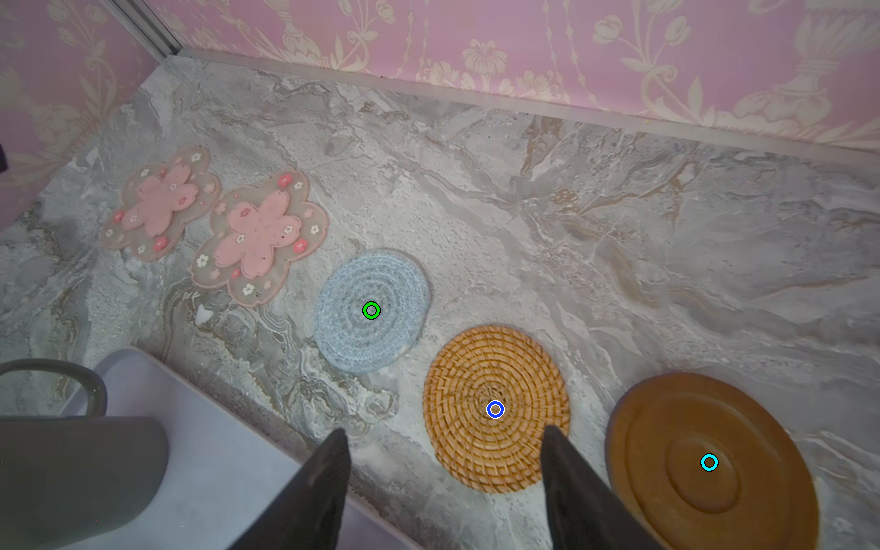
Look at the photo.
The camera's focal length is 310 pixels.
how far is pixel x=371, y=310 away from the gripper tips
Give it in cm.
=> Approximately 19.0 centimetres
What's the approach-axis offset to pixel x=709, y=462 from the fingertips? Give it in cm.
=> Approximately 6.1 centimetres
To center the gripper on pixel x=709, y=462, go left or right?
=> Right
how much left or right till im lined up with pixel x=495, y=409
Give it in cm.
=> 4.1 centimetres right
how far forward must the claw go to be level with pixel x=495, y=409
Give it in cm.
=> Approximately 9.8 centimetres
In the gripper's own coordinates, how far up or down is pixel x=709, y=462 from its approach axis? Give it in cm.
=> 10.5 centimetres down
